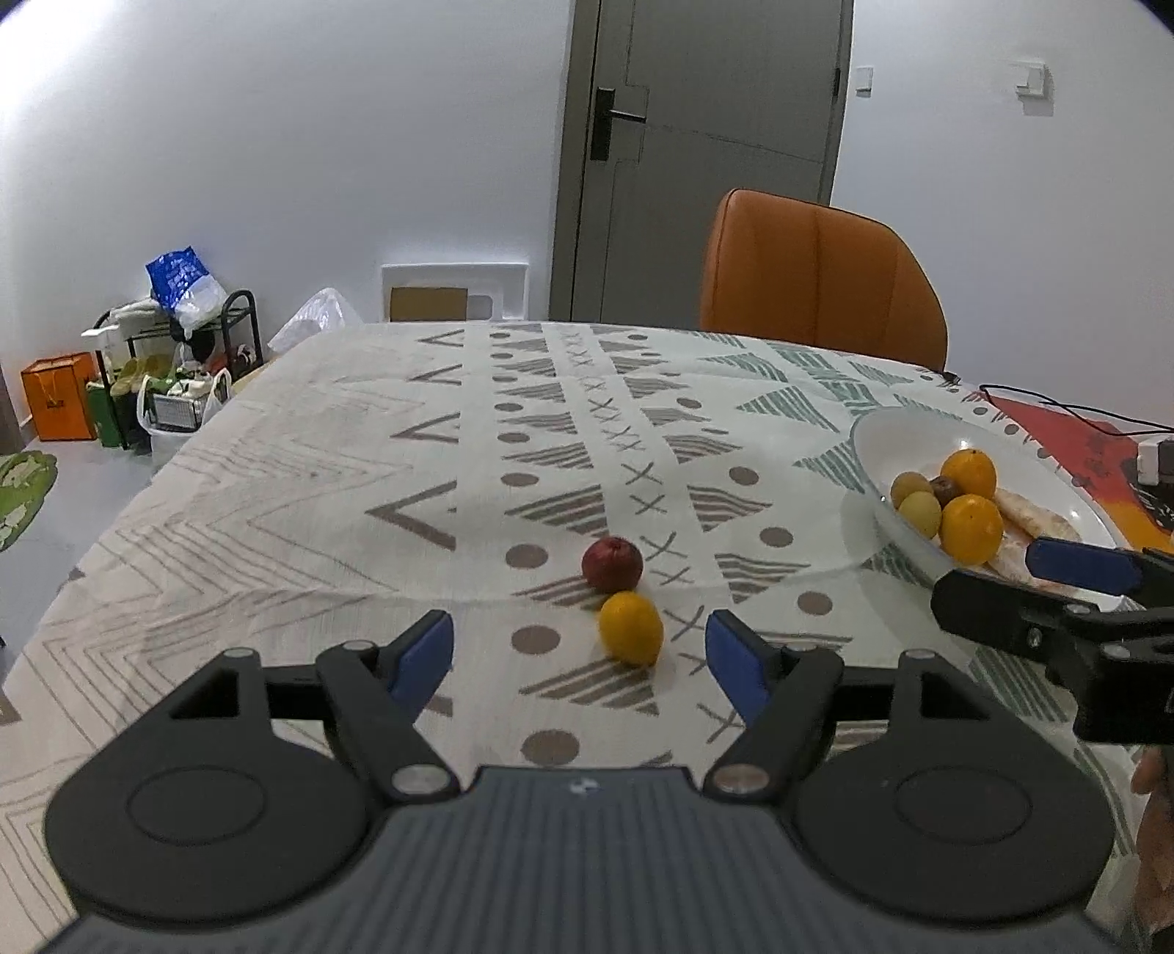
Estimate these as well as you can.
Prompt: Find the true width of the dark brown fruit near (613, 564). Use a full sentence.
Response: The breadth of the dark brown fruit near (613, 564) is about 0.024 meters.

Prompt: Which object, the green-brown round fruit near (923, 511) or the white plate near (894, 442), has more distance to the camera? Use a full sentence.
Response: Of the green-brown round fruit near (923, 511) and the white plate near (894, 442), the one sitting further away is the white plate.

